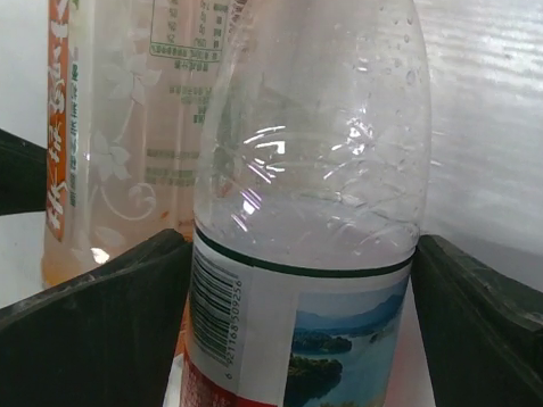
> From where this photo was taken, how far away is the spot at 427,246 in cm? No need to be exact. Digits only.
13
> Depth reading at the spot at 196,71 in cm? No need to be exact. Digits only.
15
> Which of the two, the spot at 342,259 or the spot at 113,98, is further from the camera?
spot at 113,98
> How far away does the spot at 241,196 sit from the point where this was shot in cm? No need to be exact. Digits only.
12
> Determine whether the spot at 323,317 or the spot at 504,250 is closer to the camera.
spot at 323,317
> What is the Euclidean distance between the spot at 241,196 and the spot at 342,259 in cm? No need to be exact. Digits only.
3
